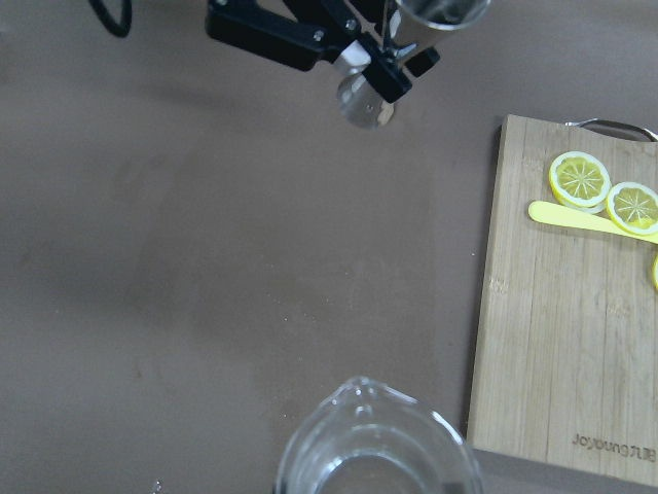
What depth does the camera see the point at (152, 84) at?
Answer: 0.523 m.
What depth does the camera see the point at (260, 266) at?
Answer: 0.464 m.
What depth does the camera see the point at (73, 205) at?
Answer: 0.481 m.
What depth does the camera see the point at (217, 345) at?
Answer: 0.441 m.
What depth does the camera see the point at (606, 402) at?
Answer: 0.414 m.
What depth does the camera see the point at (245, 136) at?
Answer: 0.506 m.
